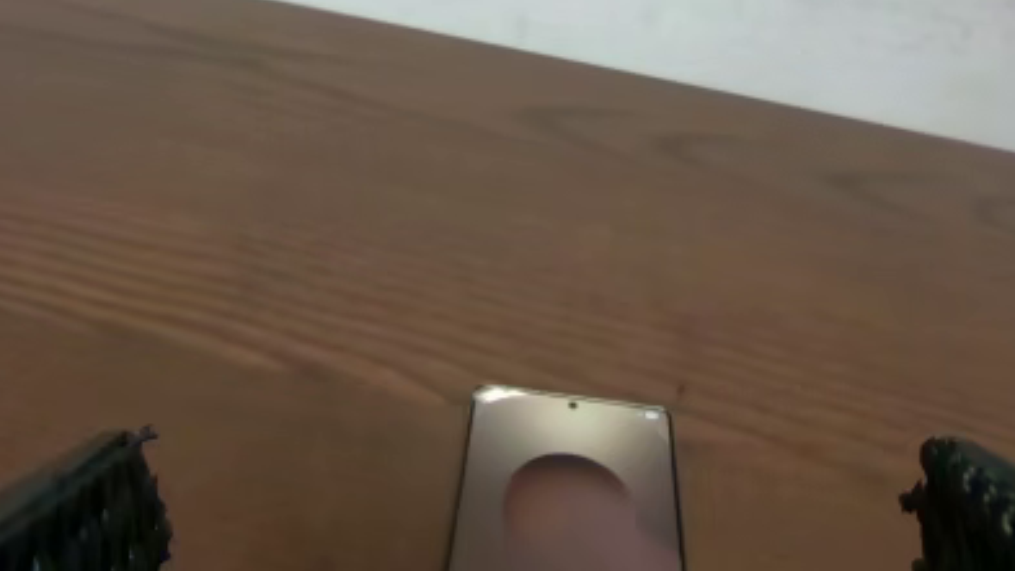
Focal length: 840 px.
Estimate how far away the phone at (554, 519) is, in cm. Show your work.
Real size ≈ 7.7 cm
Opposite edges: (455, 519), (677, 519)
Size in pixels = 677 − 455 = 222 px
Depth = focal length × real size / size in pixels = 840 × 7.7 / 222 = 29.1 cm
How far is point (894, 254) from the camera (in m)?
0.463
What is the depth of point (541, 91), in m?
0.553
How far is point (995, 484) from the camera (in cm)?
8.1
